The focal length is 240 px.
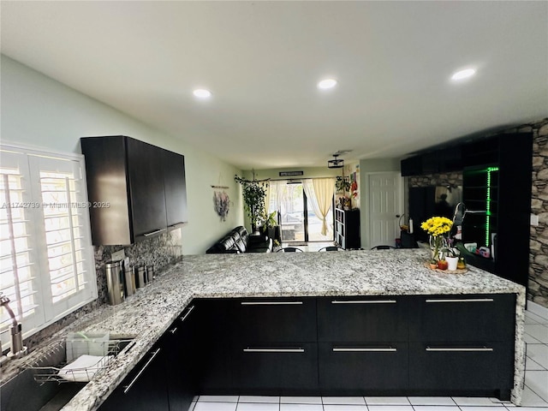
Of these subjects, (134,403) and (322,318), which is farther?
(322,318)

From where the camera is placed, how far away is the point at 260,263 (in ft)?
8.38

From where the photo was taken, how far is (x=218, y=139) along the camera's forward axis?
3.38 m

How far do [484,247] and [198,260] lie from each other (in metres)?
4.11

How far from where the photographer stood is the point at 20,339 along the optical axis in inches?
46.2

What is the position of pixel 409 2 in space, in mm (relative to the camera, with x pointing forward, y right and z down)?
(1001, 562, -842)

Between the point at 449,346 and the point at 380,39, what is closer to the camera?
the point at 380,39

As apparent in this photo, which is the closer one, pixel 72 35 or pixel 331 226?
pixel 72 35

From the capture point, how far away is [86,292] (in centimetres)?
165

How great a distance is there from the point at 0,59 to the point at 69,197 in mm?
768

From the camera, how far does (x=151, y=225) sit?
1.90 m

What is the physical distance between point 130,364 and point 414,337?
1.88m

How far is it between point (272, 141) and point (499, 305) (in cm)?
301

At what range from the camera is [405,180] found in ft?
19.8

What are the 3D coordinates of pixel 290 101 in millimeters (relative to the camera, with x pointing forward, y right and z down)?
(2045, 141, -880)

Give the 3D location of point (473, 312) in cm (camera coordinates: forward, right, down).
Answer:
(177, 146, 79)

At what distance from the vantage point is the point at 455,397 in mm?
1903

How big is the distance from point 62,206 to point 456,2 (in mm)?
2307

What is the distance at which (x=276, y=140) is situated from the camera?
3.57 meters

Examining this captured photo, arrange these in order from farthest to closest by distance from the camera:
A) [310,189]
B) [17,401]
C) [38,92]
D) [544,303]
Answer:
[310,189] > [544,303] > [38,92] > [17,401]

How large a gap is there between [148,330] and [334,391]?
1.54 meters

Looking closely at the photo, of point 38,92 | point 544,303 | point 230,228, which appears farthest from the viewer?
point 230,228

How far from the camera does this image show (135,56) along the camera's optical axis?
4.32ft
